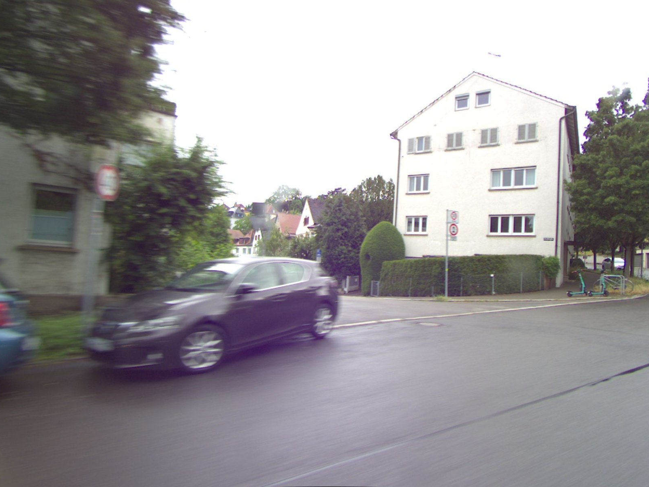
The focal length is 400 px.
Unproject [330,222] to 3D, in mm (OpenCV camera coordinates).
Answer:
(559, -1714, 34105)

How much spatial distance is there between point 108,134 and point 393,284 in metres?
19.9

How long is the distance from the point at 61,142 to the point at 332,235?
24.9m

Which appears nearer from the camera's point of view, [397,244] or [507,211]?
[507,211]

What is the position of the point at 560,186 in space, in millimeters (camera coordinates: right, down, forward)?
(13754, -3205, 22992)

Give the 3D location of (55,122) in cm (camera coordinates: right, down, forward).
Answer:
(-410, -177, 620)

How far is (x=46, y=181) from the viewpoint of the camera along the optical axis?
9491 mm

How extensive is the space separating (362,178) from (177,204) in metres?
35.4

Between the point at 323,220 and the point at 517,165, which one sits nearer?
the point at 517,165

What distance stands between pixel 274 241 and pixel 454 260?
163ft

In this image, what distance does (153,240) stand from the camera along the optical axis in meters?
10.9

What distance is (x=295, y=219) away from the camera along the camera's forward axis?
78534mm

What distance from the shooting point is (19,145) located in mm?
9272

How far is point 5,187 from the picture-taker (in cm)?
913

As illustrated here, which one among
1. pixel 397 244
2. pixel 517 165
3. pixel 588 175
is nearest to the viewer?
pixel 588 175

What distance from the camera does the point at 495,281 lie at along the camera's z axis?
2069 centimetres

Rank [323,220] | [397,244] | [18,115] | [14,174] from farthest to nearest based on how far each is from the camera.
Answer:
[323,220] > [397,244] > [14,174] > [18,115]

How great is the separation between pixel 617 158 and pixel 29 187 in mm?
25445

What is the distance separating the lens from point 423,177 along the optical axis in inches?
1296

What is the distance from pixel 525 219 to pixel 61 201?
91.1ft

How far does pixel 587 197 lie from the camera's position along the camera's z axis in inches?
863

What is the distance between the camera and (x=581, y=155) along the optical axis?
2231 centimetres

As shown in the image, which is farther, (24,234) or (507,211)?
(507,211)
